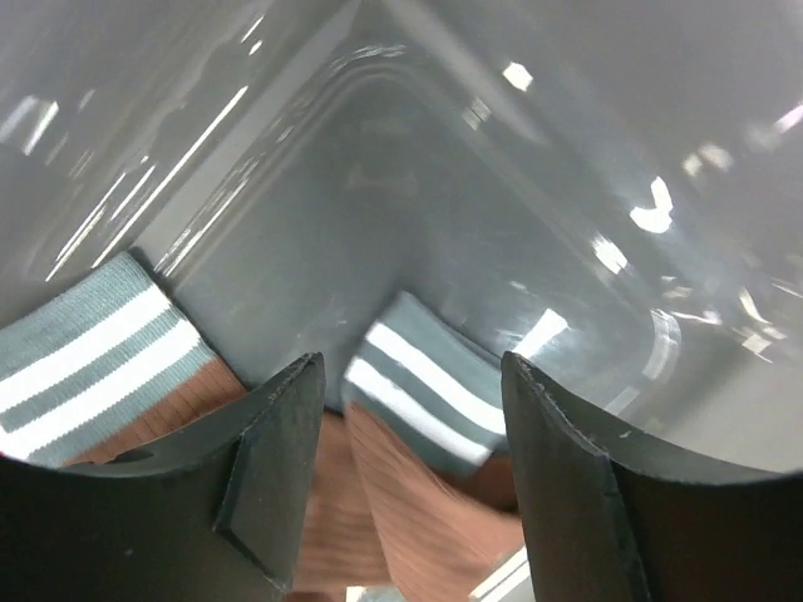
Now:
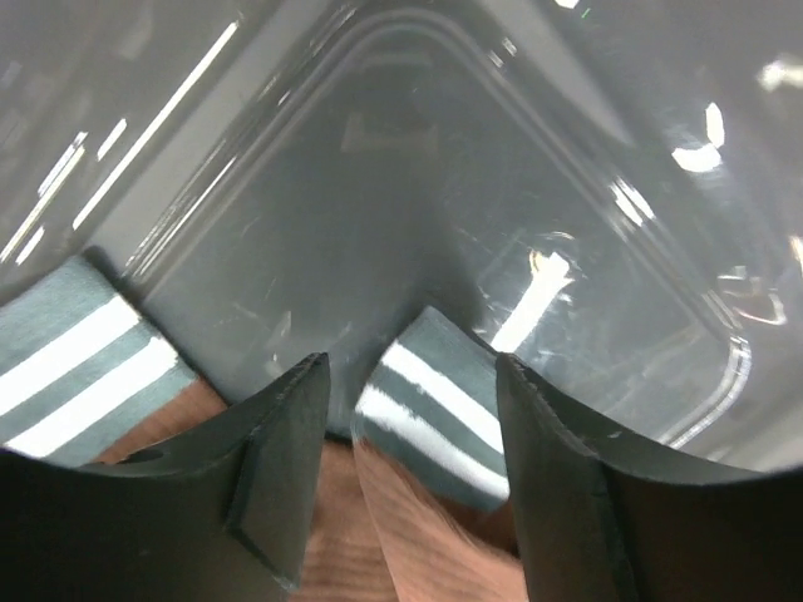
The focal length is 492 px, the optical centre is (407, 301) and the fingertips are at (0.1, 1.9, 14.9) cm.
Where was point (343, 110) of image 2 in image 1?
[335, 142]
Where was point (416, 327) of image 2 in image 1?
[394, 309]
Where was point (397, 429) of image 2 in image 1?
[380, 396]
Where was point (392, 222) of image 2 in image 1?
[374, 226]
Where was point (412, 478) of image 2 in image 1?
[395, 436]
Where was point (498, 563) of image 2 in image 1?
[470, 516]
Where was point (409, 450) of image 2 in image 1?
[392, 418]
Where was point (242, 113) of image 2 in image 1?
[255, 143]
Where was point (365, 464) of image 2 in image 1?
[354, 423]
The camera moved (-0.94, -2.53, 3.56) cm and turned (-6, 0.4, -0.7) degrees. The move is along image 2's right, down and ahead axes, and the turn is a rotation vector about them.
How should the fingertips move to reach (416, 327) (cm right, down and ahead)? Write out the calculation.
Same point in image 1: (394, 309)
Lens distortion: small
Corrected for the turn = (394, 309) rotated by (6, -0.4, 0.7) degrees = (391, 257)
Disparity in y = 257 − 327 = -70 px
Pixels from centre = 257 − 301 = -44 px
Depth = (focal length × move down − pixels from centre × move ahead) / disparity = (492 × (-2.53) − (-44) × 3.56) / (-70) = (-1244.76 − (-156.64)) / (-70) = -1088.12 / (-70) = 15.5 cm
Right of the camera = (x − centre x) × depth / focal length = (416 − 407) × 15.5 / 492 = 0.3 cm
Down from the camera = (y − centre y) × depth / focal length = (327 − 301) × 15.5 / 492 = 0.8 cm
From the fingertips = (right, down, depth) − fingertips = (0.3, 0.8, 15.5) − (0.1, 1.9, 14.9) = (0.2, -1.1, 0.6) cm
Between the fingers? maybe
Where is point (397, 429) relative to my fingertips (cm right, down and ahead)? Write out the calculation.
Same point in image 1: (380, 396)
Lens distortion: small
Corrected for the turn = (380, 396) rotated by (6, -0.4, 0.7) degrees = (376, 343)
Disparity in y = 343 − 429 = -86 px
Pixels from centre = 343 − 301 = 42 px
Depth = (focal length × move down − pixels from centre × move ahead) / disparity = (492 × (-2.53) − 42 × 3.56) / (-86) = (-1244.76 − 149.52) / (-86) = -1394.28 / (-86) = 16.2 cm
Right of the camera = (x − centre x) × depth / focal length = (397 − 407) × 16.2 / 492 = -0.3 cm
Down from the camera = (y − centre y) × depth / focal length = (429 − 301) × 16.2 / 492 = 4.2 cm
From the fingertips = (right, down, depth) − fingertips = (-0.3, 4.2, 16.2) − (0.1, 1.9, 14.9) = (-0.4, 2.3, 1.3) cm
Between the fingers? no
